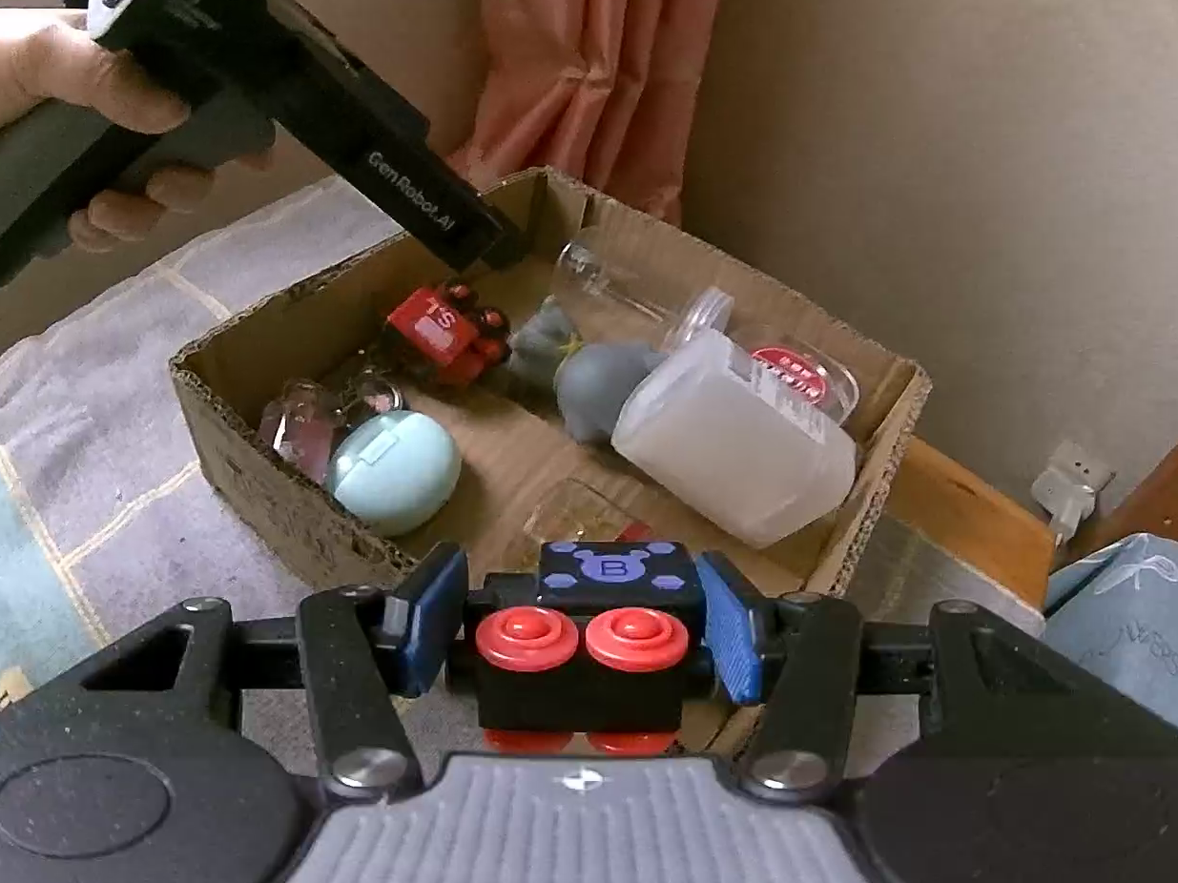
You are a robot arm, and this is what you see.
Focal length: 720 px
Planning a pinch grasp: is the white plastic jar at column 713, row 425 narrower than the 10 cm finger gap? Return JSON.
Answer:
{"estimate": true}
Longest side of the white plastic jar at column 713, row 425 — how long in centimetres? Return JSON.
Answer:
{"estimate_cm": 9.2}
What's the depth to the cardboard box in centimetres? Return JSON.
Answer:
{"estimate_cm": 30.5}
